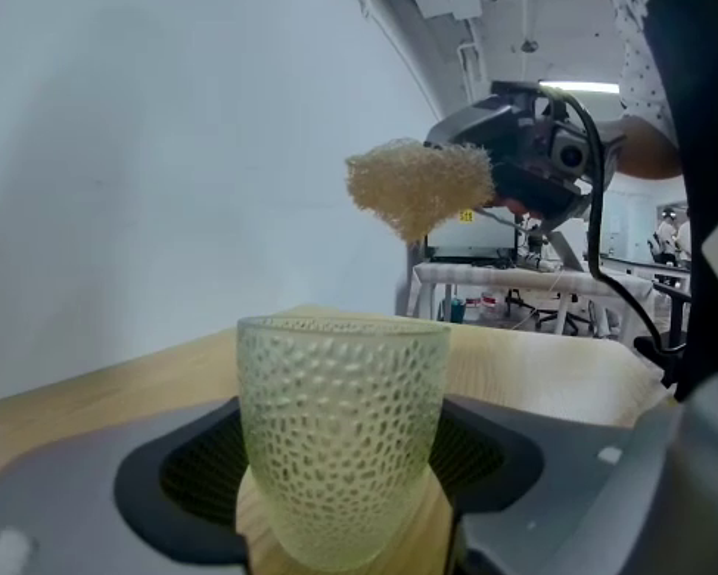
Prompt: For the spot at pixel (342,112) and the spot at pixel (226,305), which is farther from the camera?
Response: The spot at pixel (342,112).

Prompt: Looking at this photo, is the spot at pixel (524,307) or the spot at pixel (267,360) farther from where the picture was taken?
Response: The spot at pixel (524,307).

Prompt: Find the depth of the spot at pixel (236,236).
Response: 35.3 centimeters.

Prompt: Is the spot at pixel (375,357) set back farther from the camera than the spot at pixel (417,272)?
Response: No.

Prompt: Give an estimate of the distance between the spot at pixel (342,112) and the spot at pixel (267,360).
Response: 75.5 centimeters.

